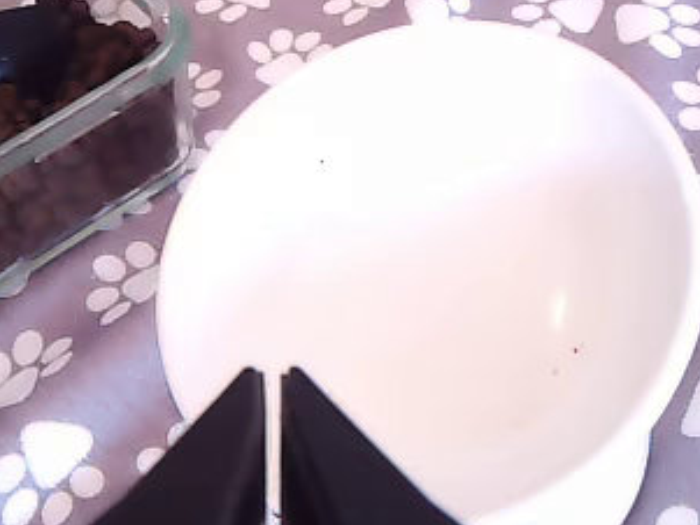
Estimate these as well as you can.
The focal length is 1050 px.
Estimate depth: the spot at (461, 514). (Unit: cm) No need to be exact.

about 22 centimeters

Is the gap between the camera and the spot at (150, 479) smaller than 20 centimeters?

yes

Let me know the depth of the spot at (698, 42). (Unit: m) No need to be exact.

about 0.38 meters

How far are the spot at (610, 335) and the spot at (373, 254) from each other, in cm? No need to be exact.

about 7 centimeters

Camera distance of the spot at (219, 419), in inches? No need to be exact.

about 5 inches

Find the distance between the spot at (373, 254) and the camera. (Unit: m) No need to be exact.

about 0.29 meters

